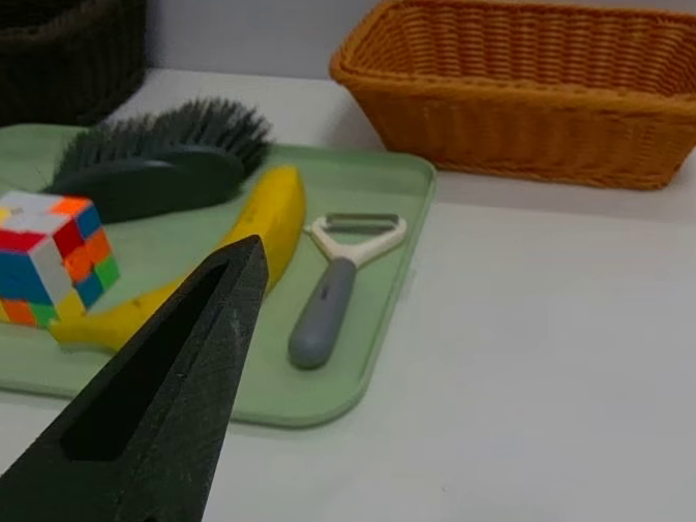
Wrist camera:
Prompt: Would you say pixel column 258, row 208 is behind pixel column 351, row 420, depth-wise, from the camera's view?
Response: Yes

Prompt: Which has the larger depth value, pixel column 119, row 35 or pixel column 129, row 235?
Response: pixel column 119, row 35

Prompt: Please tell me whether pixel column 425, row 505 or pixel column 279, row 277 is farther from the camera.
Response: pixel column 279, row 277

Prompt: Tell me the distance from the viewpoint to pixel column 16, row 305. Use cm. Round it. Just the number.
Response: 41

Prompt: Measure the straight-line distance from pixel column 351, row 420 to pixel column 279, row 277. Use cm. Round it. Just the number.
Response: 13

